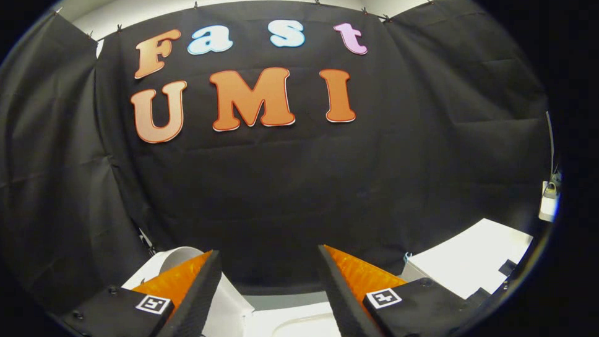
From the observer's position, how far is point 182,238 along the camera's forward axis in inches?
38.54

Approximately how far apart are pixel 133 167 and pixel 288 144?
907 mm

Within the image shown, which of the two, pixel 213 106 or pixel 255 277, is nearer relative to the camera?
pixel 213 106

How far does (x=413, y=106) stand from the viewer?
1135 mm

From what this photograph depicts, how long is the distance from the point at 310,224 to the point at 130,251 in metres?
1.07

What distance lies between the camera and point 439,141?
1.11 m

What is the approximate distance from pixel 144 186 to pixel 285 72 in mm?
1078

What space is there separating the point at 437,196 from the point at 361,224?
23.96 inches

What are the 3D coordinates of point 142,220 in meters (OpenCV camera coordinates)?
(-0.926, 0.362, 0.906)

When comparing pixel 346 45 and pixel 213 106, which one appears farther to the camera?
pixel 346 45

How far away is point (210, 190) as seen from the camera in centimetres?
94.8

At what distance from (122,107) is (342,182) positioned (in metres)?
1.38

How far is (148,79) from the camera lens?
0.80 m

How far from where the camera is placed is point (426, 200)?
3.802 ft

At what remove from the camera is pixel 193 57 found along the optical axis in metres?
0.85

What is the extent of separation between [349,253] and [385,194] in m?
0.46

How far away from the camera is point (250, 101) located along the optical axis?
918 millimetres

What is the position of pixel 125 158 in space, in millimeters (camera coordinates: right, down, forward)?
(-985, -73, 845)

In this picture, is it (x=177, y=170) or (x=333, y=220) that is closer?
(x=177, y=170)

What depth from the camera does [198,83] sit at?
0.86 metres

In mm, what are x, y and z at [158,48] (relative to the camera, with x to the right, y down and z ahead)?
(-816, -868, 796)
